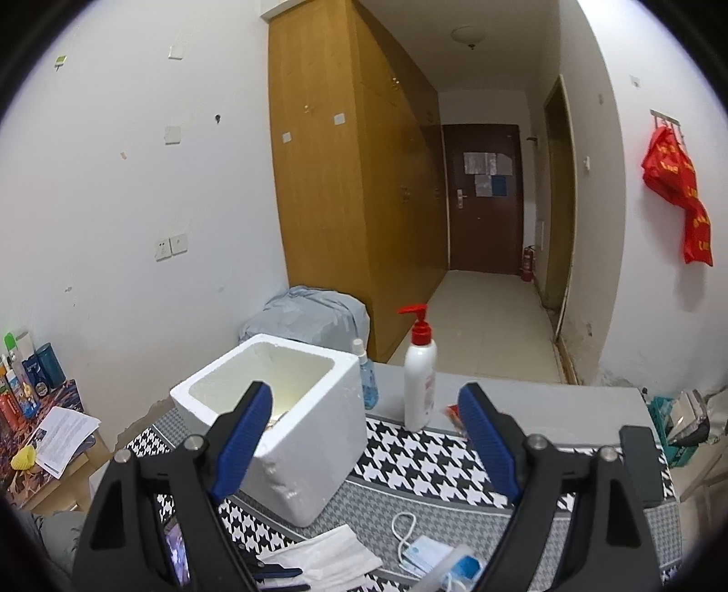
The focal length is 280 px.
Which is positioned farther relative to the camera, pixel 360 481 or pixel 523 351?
pixel 523 351

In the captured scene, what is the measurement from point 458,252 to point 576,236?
7.336 ft

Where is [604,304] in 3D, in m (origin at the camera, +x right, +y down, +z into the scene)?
(1.181, -0.025, 0.997)

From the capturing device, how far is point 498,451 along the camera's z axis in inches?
2.99

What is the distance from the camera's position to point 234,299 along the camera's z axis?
1.388m

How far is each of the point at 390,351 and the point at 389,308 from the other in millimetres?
318

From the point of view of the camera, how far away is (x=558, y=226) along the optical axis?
204.0 centimetres

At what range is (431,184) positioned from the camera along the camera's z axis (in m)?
2.666

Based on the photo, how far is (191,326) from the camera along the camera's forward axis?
3.779ft

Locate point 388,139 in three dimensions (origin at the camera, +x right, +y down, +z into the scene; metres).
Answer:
(0.156, -1.099, 1.557)

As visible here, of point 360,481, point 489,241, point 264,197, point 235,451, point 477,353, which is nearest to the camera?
point 235,451

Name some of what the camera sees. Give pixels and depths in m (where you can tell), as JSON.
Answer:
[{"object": "table", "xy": [546, 401], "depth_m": 0.403}, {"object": "white foam box", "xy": [291, 436], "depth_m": 0.224}, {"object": "white pump bottle", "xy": [420, 378], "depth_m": 0.363}, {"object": "white mask", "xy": [325, 557]}, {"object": "blue mask", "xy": [430, 554]}]

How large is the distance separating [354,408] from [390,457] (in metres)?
0.111

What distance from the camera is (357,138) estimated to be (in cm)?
122.2

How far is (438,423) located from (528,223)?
3.580 metres

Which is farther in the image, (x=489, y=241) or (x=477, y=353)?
(x=489, y=241)

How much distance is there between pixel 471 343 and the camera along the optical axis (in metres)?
2.021

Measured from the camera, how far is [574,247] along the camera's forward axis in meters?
1.487
